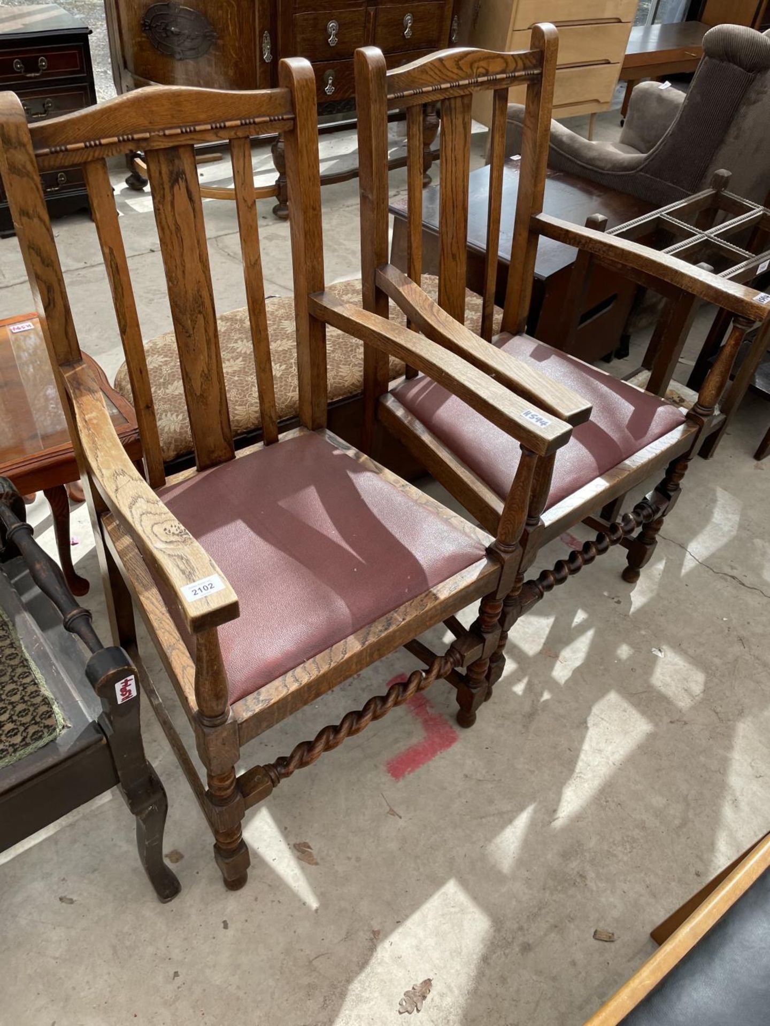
how long is the slatted chair back near <454, 172> actually, not in the image
=> Around 0.62 metres, longest side.
What is the true 3D distance from the chair top rail near <159, 122> to the slatted chair back near <454, 172>?
=> 0.53 metres
Which of these two is further from the camera: the chair top rail near <159, 122>, the slatted chair back near <454, 172>?
=> The more distant is the slatted chair back.
Distance of the maroon vinyl seat near <309, 550> from the lens?
=> It's roughly 1.52 metres from the lens.
What would the maroon vinyl seat near <309, 550> measure tip to tip?
=> It's 0.46 metres long.
